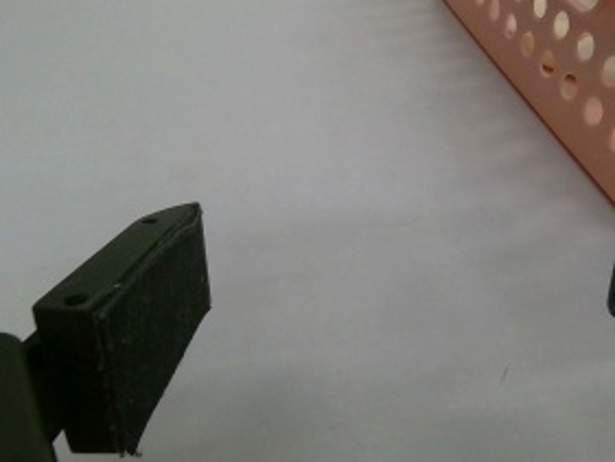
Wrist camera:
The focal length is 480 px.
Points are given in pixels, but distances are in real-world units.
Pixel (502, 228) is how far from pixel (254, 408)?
10.7 cm

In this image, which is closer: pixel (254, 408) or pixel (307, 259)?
Pixel (254, 408)

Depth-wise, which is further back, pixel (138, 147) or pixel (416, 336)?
Pixel (138, 147)

